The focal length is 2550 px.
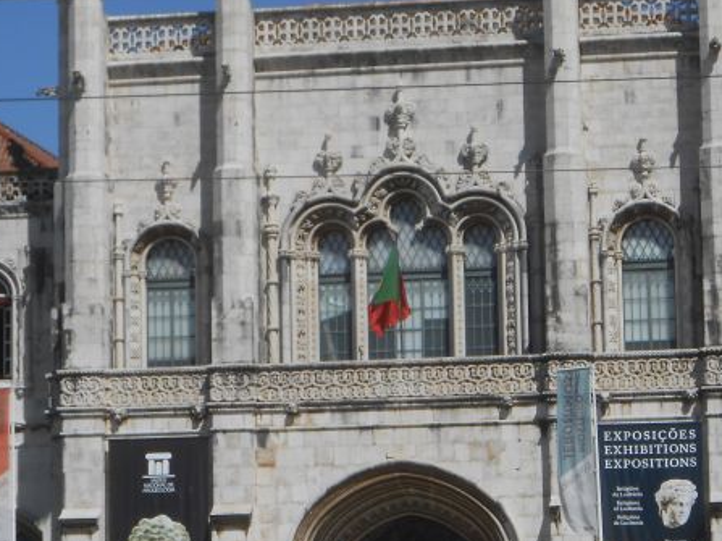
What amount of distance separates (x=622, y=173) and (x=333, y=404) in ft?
24.8

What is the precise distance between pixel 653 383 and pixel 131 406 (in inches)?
422

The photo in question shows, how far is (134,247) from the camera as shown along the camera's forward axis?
5350 centimetres

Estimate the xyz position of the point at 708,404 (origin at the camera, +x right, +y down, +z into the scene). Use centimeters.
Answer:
(687, 265, 5037)

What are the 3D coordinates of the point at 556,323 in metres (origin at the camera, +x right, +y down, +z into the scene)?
(3.92, 1.07, 51.10)

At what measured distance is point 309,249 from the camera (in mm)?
53276

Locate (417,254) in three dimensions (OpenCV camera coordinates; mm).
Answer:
(1176, -336, 53049)

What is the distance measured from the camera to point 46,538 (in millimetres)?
53570

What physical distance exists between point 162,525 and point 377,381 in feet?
17.3

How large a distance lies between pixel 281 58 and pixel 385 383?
7263mm

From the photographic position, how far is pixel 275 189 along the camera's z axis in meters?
53.3

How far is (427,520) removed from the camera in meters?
52.9

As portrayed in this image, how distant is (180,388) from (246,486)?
2556 mm

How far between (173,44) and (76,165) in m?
3.37

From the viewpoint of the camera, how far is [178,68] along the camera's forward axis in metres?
54.0

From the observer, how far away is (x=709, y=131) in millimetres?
51428

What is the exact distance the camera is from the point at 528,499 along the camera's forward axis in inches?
2011

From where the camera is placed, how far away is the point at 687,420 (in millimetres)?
50602
